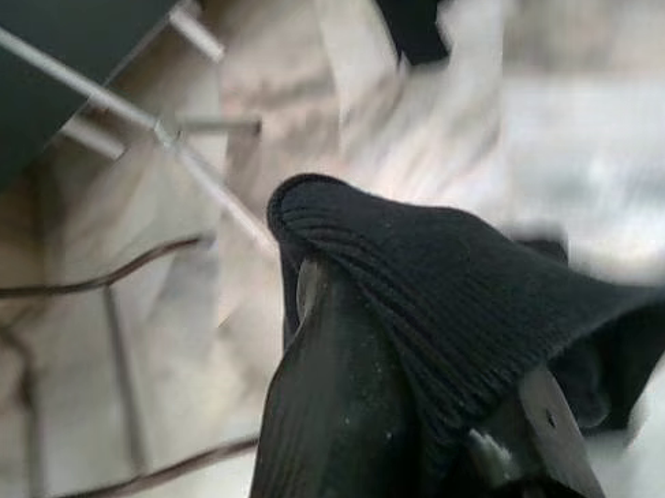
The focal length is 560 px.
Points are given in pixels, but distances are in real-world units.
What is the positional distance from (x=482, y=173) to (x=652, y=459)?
464 millimetres

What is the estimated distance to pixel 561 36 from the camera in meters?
0.896

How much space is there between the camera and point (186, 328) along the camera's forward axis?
1149mm

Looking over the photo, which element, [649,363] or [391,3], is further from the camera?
[391,3]

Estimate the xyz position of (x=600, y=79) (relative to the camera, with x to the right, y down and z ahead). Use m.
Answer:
(0.420, -0.266, 0.836)

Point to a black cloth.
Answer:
[458, 300]

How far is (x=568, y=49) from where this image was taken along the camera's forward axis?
2.895 feet

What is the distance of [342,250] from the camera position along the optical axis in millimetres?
74

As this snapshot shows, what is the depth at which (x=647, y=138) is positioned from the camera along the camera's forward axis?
76.7 cm

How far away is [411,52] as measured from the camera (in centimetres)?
87.9

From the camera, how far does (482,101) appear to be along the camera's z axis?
939 millimetres

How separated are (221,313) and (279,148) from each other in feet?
1.205

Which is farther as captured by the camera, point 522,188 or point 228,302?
point 228,302

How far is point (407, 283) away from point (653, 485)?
71.9 cm

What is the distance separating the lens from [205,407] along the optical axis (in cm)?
104.4

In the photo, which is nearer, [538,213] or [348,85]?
[538,213]

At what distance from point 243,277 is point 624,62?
772 millimetres

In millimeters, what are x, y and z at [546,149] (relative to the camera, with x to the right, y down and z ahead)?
(336, -156, 847)
